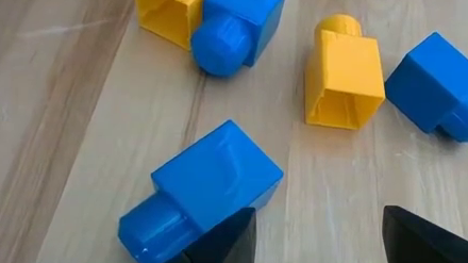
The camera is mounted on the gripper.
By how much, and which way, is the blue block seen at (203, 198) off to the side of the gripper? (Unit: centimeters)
3.9 centimeters left
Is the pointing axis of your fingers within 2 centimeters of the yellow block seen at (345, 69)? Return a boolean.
false
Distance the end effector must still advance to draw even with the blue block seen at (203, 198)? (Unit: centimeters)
1.3 centimeters
